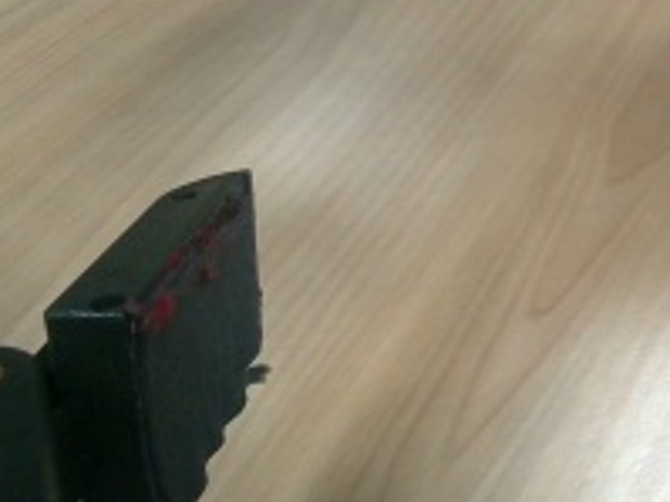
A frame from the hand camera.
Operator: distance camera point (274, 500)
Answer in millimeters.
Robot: About 196 mm
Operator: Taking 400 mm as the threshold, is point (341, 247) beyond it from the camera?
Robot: No
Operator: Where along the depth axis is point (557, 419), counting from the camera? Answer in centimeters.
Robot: About 20.4 cm
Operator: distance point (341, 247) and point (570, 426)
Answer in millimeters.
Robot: About 86 mm
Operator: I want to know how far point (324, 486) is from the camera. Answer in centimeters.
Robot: About 19.7 cm
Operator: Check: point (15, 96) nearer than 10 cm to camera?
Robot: No
